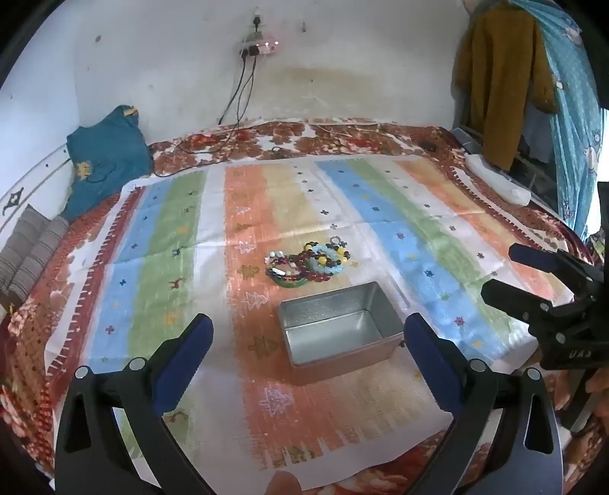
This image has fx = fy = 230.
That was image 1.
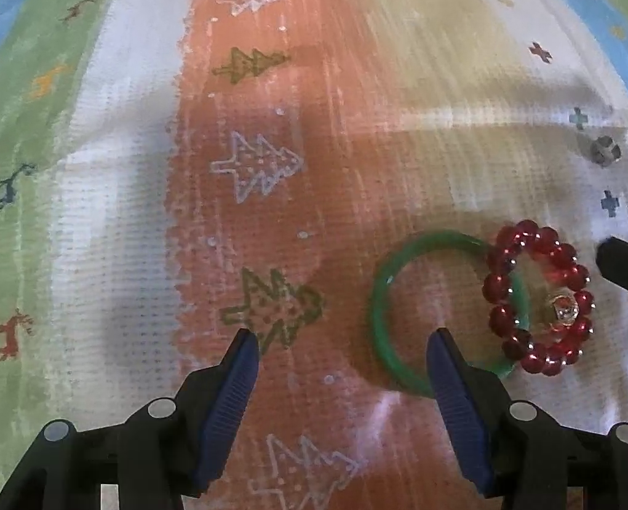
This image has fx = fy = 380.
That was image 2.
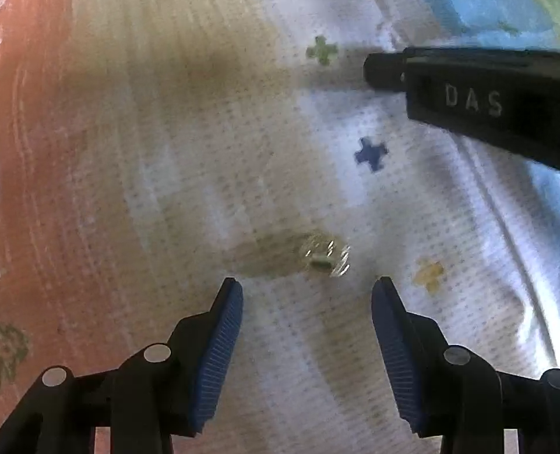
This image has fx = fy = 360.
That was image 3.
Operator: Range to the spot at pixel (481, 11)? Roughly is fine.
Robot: From where the picture was taken, the spot at pixel (481, 11) is about 18cm away.
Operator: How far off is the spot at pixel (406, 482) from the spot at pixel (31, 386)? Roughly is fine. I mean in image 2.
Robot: Going straight from the spot at pixel (31, 386) to the spot at pixel (406, 482) covers 17cm.
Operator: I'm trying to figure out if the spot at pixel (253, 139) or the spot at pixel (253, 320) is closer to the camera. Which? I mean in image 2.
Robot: Weighing the spot at pixel (253, 139) against the spot at pixel (253, 320) for camera distance, the nearer is the spot at pixel (253, 320).
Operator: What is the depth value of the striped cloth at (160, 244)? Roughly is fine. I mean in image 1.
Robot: The distance from the camera to the striped cloth at (160, 244) is 44cm.
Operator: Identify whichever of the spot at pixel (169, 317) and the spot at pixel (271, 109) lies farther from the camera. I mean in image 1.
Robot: Of the pair the spot at pixel (169, 317) and the spot at pixel (271, 109), the one farther out is the spot at pixel (271, 109).
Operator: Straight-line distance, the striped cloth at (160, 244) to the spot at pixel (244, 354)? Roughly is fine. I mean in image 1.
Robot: A straight line from the striped cloth at (160, 244) to the spot at pixel (244, 354) would be 33cm long.
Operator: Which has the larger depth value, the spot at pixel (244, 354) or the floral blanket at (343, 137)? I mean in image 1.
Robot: Between the floral blanket at (343, 137) and the spot at pixel (244, 354), the one that lies farther from the camera is the floral blanket at (343, 137).
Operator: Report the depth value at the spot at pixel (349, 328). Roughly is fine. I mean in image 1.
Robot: In camera coordinates, the spot at pixel (349, 328) has a depth of 33cm.
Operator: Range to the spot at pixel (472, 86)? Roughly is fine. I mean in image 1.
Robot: The estimated depth of the spot at pixel (472, 86) from the camera is 76cm.
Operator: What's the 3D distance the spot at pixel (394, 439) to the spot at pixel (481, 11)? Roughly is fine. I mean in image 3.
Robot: The spot at pixel (394, 439) and the spot at pixel (481, 11) are 25cm apart.
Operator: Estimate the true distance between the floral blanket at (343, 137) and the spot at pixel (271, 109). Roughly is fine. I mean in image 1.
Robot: The spot at pixel (271, 109) lies at a distance from the floral blanket at (343, 137) of about 36cm.
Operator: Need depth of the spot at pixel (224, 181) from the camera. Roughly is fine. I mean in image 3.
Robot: The image puts the spot at pixel (224, 181) at a depth of 14cm.
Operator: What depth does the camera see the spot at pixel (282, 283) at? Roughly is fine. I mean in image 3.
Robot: The camera depth at the spot at pixel (282, 283) is 13cm.
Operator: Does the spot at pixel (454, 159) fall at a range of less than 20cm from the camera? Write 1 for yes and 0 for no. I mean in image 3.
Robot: 1
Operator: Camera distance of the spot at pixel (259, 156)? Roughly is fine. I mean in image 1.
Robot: The spot at pixel (259, 156) sits 82cm from the camera.
